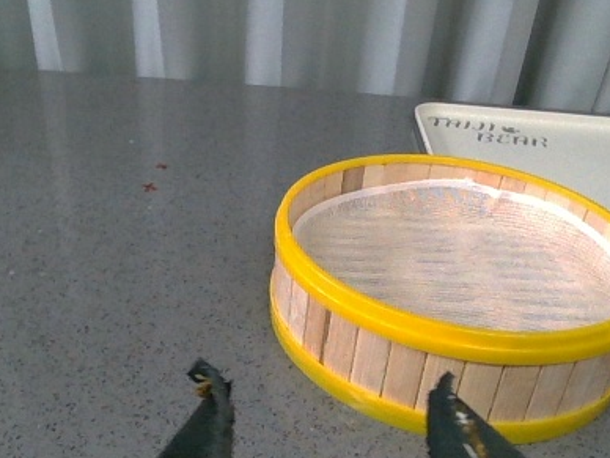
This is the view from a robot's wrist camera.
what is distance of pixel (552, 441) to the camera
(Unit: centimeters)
I'd say 32.0 centimeters.
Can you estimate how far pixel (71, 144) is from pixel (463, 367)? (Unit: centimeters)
Around 47.5 centimeters.
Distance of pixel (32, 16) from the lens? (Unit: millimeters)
The depth is 782 millimeters.
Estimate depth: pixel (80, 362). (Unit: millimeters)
The camera is 339 millimeters from pixel (80, 362).
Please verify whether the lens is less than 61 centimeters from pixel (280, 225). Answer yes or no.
yes
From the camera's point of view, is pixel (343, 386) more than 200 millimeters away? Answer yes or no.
yes
